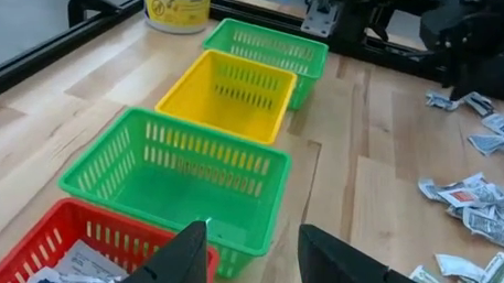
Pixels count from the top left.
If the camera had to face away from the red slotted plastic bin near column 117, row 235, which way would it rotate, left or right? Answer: right
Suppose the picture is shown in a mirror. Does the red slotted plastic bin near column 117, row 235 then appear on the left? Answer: no
